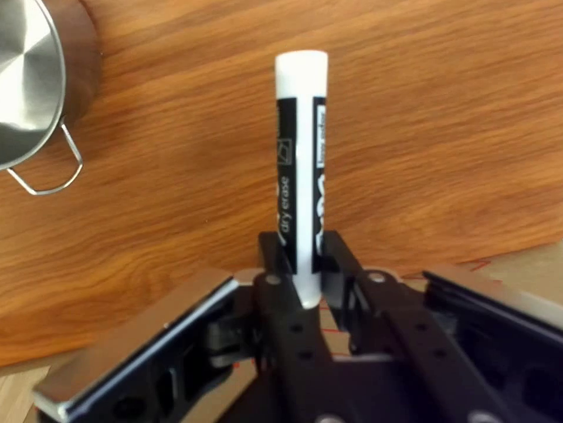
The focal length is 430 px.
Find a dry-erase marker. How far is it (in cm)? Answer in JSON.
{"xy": [302, 173], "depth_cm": 14.9}
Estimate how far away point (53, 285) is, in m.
0.299
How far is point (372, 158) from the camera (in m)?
0.261
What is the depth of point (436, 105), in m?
0.249
